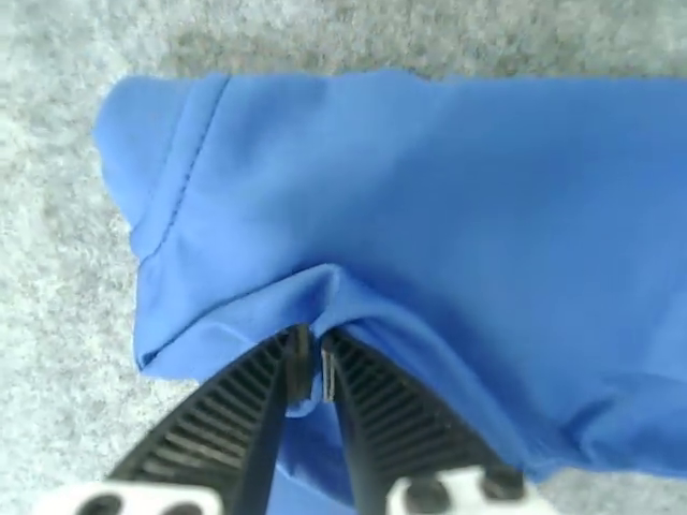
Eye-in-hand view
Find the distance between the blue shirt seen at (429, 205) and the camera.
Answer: 141 mm from the camera.
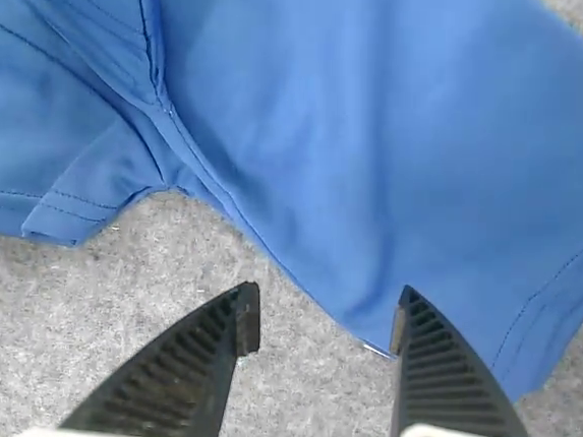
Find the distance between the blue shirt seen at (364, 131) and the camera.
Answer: 195 mm from the camera.
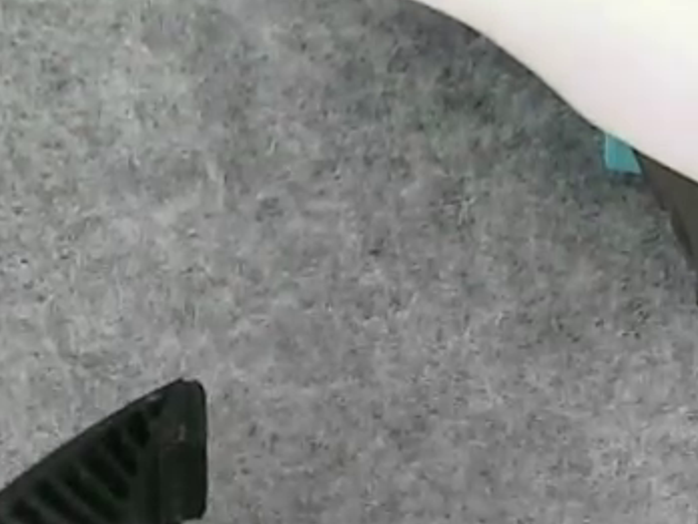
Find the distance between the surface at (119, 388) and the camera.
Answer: 208 mm from the camera.
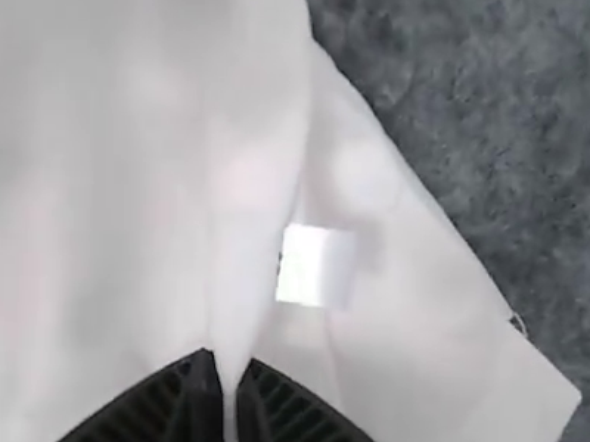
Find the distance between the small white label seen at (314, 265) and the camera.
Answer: 142 mm from the camera.
